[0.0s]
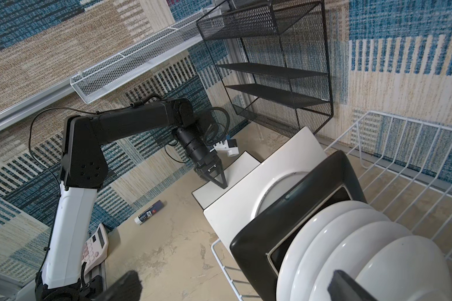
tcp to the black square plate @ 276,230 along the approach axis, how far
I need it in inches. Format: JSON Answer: {"estimate_in": 4.8}
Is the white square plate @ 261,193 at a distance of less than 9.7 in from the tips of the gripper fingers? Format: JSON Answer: {"estimate": true}
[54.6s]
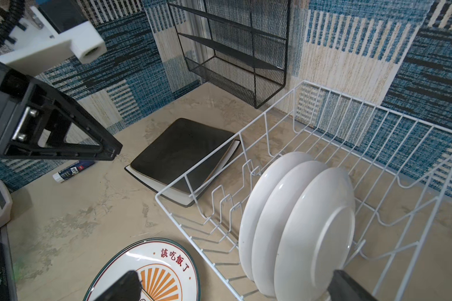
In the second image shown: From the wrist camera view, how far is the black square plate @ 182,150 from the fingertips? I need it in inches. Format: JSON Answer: {"estimate_in": 16.9}
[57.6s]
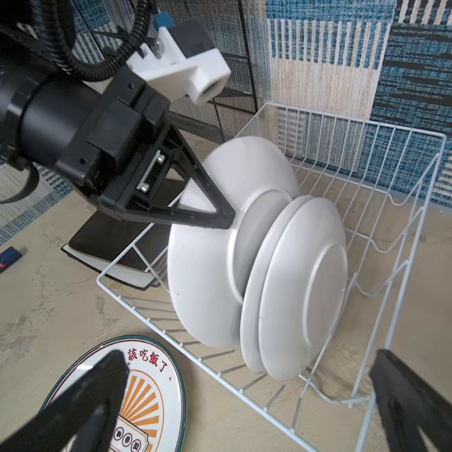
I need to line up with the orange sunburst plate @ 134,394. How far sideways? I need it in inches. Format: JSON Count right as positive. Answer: {"right_in": -6.0}
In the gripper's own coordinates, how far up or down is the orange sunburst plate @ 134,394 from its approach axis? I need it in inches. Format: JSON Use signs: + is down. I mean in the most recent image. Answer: {"down_in": 10.1}
